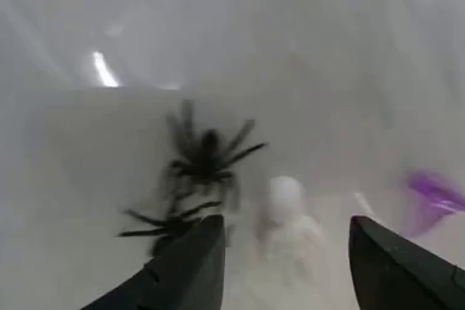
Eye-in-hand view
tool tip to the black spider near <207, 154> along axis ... 1.9 centimeters
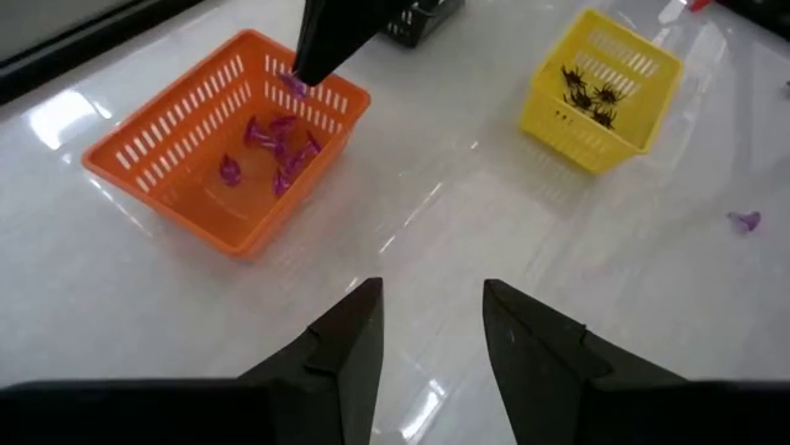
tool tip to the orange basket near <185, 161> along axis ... 19.6 centimeters
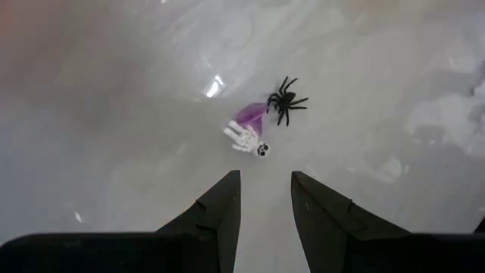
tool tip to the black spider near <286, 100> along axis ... 7.8 centimeters
